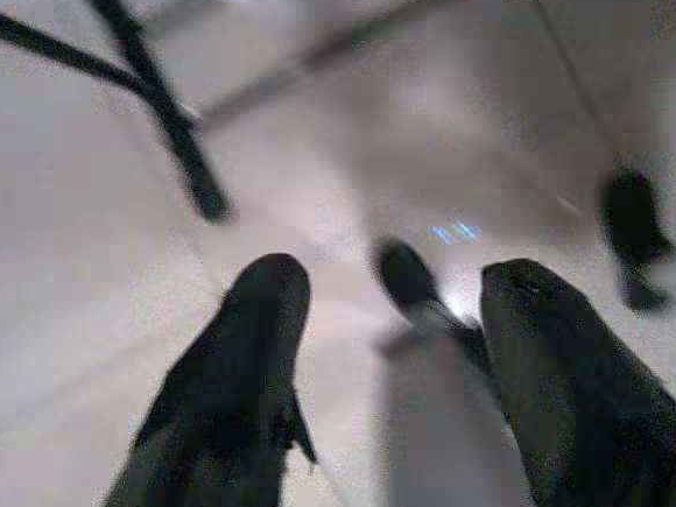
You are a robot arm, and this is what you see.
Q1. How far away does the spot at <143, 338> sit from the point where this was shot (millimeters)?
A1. 733 millimeters

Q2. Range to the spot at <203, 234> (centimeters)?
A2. 69.0 centimeters

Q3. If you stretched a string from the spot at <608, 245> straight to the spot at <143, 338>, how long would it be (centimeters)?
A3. 68.1 centimeters

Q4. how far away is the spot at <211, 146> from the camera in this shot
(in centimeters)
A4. 66.6 centimeters

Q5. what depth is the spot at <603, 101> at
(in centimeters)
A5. 59.2 centimeters

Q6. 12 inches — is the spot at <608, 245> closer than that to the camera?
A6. no

